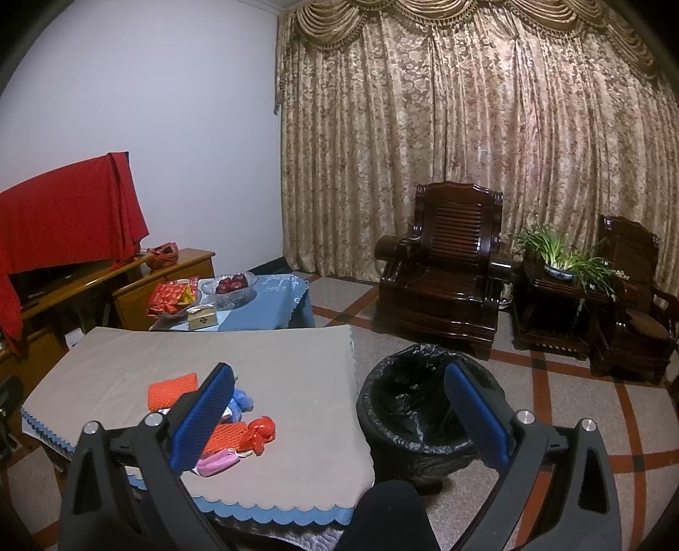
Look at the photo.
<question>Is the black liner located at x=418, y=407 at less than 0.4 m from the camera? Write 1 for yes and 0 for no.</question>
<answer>0</answer>
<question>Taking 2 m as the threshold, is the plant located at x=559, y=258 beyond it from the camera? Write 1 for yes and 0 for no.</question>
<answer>0</answer>
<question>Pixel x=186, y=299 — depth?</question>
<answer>Roughly 0.99 m from the viewpoint.</answer>
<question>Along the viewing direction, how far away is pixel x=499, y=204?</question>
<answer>Depth: 1.57 m.</answer>
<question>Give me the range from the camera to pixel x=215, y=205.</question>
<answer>Somewhere near 2.10 m.</answer>
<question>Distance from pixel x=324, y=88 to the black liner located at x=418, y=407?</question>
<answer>Close to 2.82 m.</answer>
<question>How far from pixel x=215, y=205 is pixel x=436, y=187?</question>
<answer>About 1.91 m.</answer>
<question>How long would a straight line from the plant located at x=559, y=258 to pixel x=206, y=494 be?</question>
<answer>Somewhere around 1.99 m.</answer>
